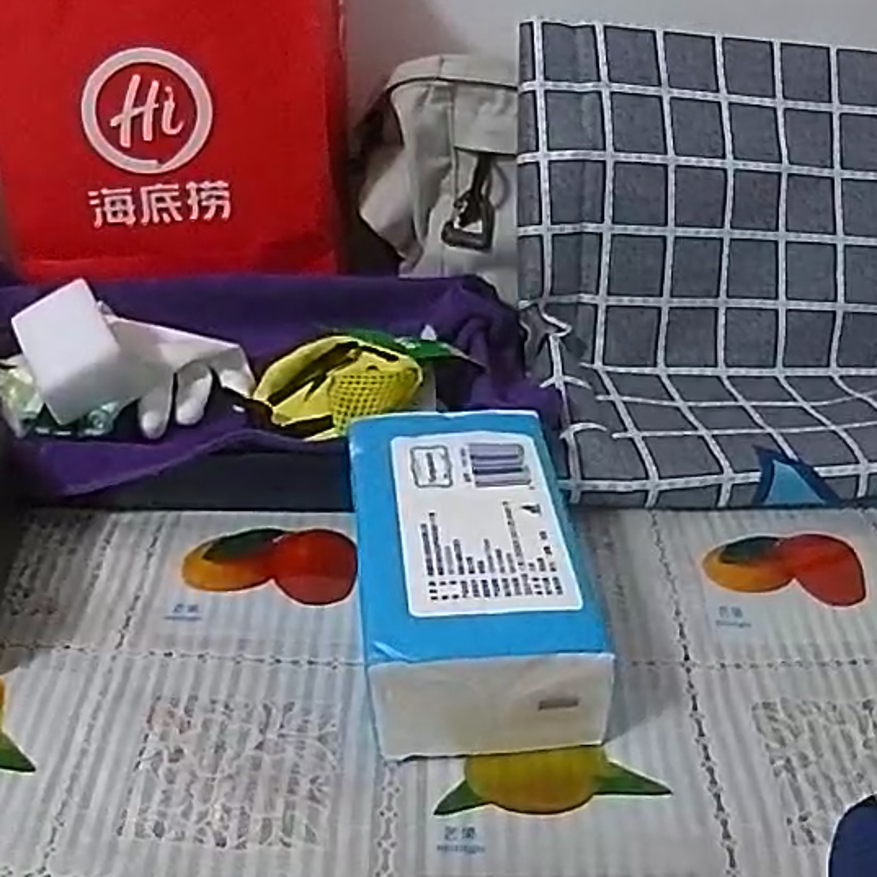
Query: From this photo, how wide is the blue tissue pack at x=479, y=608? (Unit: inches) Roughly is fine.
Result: 4 inches
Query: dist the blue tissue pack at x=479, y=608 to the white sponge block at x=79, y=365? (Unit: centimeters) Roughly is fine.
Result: 27 centimeters
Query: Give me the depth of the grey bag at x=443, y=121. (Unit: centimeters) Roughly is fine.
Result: 62 centimeters
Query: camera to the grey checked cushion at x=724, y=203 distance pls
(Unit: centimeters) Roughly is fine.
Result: 57 centimeters
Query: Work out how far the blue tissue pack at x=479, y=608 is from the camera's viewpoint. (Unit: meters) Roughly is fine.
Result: 0.36 meters
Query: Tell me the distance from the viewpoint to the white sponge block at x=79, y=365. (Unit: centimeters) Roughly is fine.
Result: 51 centimeters
